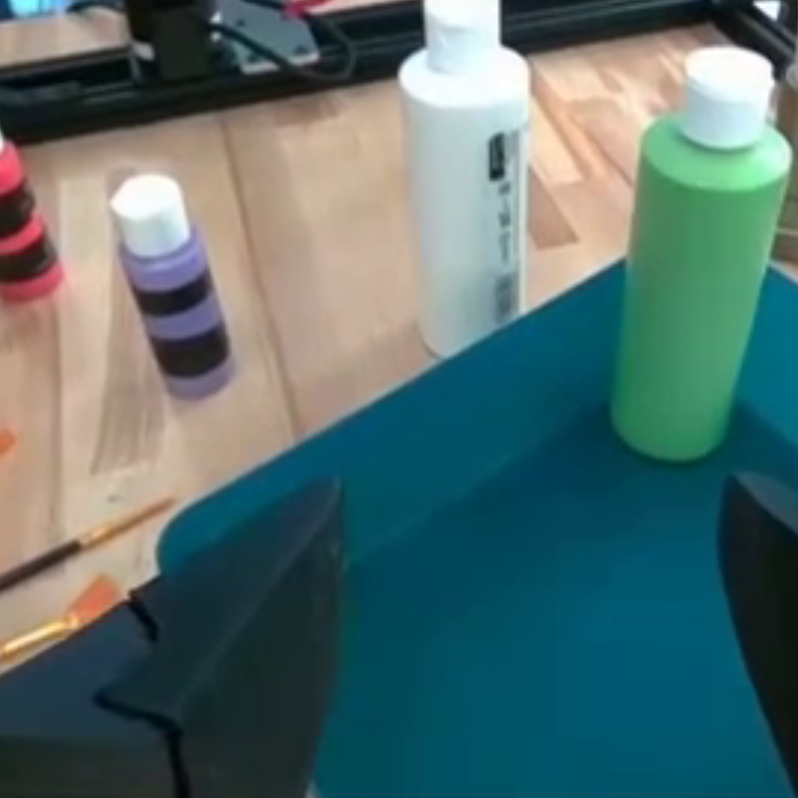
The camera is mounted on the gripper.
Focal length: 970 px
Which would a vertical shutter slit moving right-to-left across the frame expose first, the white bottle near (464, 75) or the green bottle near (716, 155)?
the green bottle

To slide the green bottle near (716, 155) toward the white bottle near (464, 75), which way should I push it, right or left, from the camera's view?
left

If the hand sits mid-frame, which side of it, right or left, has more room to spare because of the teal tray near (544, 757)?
left

